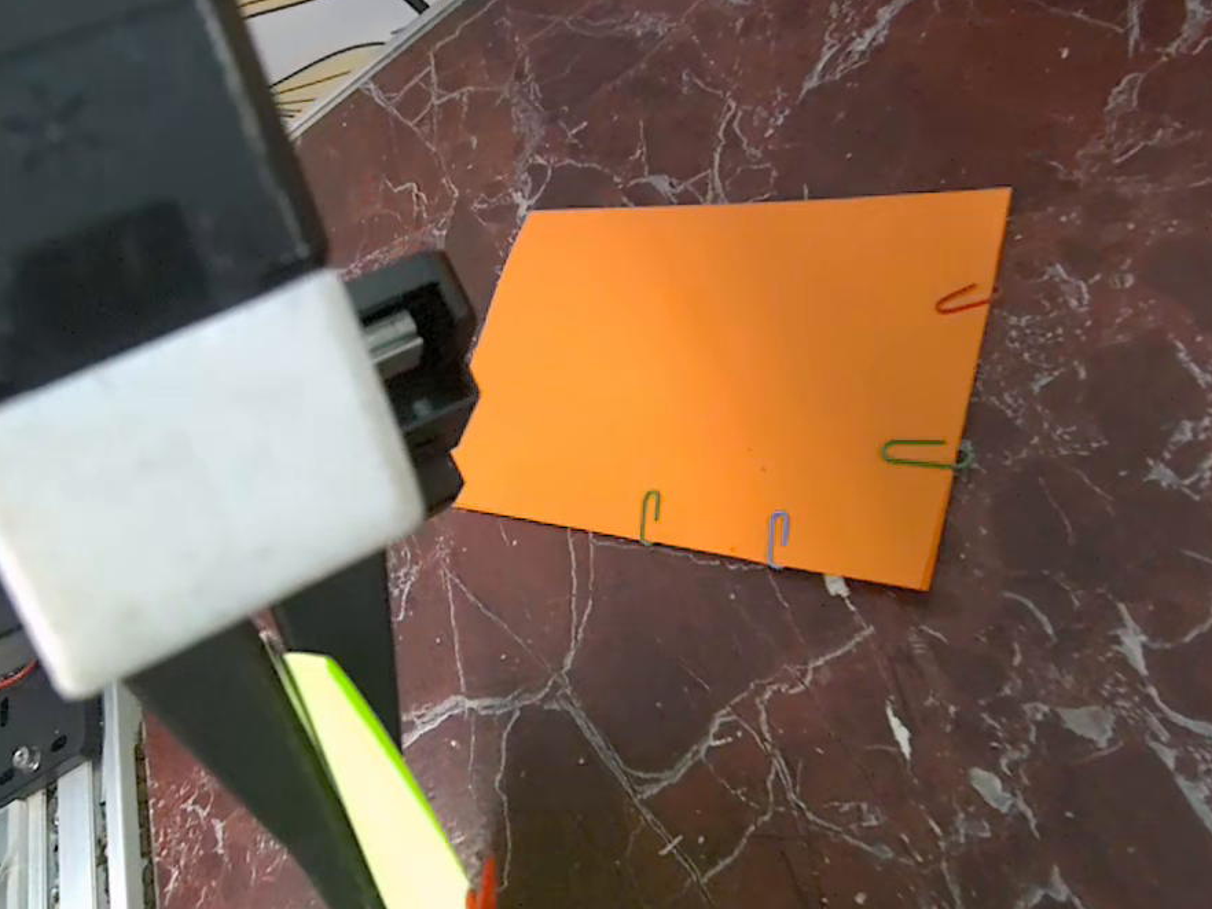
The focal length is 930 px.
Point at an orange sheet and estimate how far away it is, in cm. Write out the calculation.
Pixel: (715, 356)
Edges: (693, 548), (754, 205)
Size in pixels = sqrt((754 - 693)**2 + (548 - 205)**2) = 348 px
Physical size ~ 14.5 cm
Distance = focal length * physical size / size in pixels = 930 * 14.5 / 348 = 38.8 cm
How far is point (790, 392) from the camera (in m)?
0.350
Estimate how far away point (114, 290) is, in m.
0.065
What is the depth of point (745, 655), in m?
0.320
